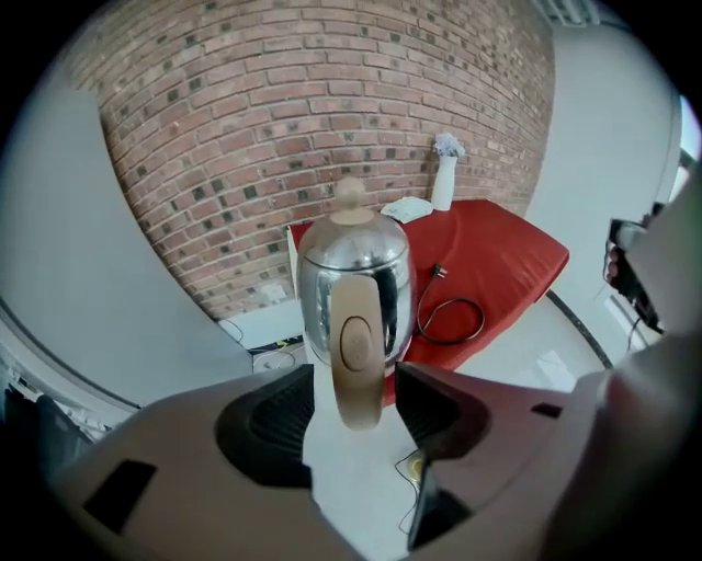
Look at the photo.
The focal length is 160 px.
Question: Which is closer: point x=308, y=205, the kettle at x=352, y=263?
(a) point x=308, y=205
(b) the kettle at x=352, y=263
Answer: (b)

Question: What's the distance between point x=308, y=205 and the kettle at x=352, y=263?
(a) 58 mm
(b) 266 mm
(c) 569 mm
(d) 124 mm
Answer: (c)

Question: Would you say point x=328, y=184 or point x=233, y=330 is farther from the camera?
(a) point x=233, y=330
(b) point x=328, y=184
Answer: (a)

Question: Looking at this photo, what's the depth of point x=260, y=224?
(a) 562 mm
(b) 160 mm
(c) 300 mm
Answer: (a)

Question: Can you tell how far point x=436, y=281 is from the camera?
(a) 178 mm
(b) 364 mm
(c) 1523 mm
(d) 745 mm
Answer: (b)

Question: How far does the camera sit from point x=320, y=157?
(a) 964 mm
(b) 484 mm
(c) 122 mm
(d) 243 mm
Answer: (b)

